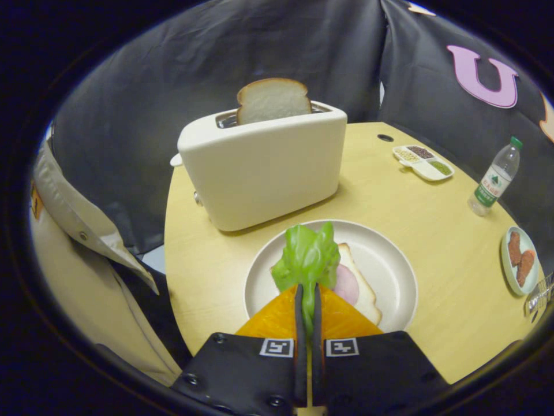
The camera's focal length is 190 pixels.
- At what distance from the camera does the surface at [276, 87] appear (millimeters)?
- 184 millimeters
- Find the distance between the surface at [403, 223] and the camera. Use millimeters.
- 268 millimeters
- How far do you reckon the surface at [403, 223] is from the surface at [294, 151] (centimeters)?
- 22.9 centimeters
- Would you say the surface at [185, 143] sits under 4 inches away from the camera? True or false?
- false
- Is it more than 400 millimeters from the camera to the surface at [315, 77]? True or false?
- true
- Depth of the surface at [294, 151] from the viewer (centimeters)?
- 21.0 centimeters
